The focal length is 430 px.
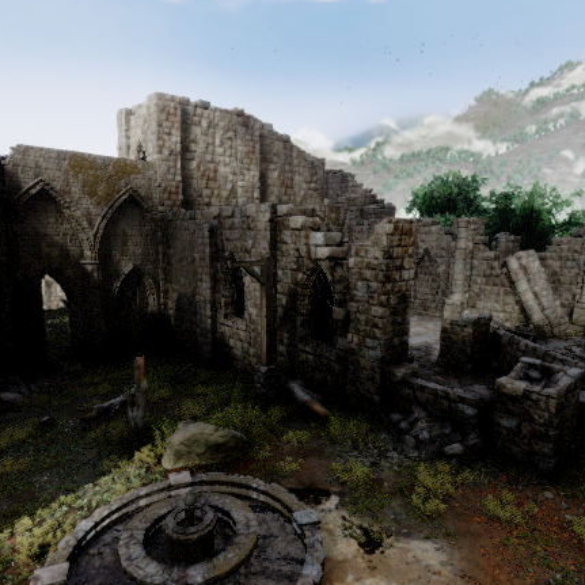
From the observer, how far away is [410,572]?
655 cm

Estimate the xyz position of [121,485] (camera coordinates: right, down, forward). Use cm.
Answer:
(-365, 413, 928)

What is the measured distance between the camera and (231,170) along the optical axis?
86.0 feet

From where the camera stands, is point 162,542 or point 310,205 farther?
point 310,205

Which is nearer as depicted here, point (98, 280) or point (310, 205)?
point (98, 280)

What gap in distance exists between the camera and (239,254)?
18333mm

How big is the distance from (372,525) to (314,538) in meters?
1.36

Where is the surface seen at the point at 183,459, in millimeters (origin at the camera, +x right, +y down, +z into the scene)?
(-2539, 3924, 10151)

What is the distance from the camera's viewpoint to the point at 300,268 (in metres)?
15.4

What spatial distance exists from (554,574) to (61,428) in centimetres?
1283

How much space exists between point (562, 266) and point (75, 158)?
27.3m

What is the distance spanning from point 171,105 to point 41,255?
1007 centimetres

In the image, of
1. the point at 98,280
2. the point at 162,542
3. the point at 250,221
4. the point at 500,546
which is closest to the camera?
the point at 162,542

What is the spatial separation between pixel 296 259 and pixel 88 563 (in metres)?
10.9

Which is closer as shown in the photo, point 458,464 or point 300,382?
point 458,464

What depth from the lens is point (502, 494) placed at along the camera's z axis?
8.17 metres

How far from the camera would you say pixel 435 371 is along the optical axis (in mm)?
16042

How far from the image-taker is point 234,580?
618 cm

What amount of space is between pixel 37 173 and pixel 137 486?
15.8 m

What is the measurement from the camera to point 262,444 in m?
11.0

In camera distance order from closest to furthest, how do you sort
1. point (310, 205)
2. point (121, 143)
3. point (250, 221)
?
point (250, 221) → point (121, 143) → point (310, 205)

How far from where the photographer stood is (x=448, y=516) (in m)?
7.83

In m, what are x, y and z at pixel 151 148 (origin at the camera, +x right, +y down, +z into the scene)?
(-7.47, -7.63, 23.63)
